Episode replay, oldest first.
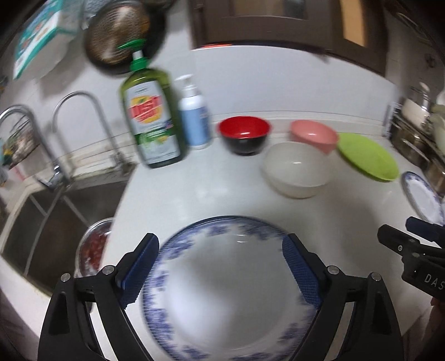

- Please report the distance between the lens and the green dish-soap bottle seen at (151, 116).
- About 0.292 meters.
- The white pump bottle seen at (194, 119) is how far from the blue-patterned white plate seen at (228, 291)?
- About 0.337 meters.
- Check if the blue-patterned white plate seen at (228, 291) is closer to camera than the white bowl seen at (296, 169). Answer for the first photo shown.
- Yes.
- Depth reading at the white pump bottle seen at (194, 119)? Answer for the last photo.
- About 0.357 meters.
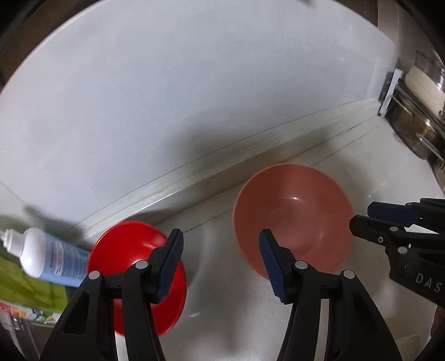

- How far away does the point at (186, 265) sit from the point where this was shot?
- About 0.188 meters.
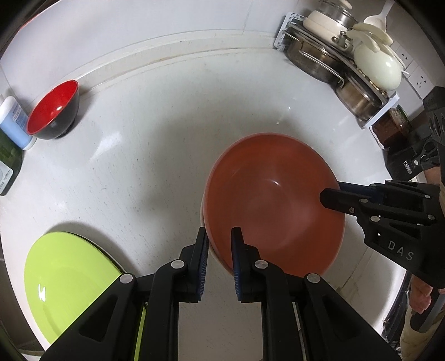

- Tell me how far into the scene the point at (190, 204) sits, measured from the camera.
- About 0.197 meters.
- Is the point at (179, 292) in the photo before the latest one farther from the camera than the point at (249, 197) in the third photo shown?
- No.
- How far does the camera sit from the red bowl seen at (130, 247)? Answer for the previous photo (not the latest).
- About 0.165 meters.
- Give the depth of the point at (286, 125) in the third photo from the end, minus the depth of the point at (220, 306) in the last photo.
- 0.279 meters.
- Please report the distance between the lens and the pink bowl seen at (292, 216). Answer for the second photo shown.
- About 0.189 meters.
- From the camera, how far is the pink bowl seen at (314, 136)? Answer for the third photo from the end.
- About 0.390 meters.
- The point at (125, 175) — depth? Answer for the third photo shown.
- About 0.196 meters.
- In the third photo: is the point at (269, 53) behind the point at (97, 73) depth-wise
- Yes.
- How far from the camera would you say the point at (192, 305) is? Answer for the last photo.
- About 0.155 meters.
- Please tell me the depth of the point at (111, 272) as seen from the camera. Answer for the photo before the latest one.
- About 0.152 meters.
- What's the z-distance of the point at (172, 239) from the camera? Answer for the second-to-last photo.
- About 0.099 meters.
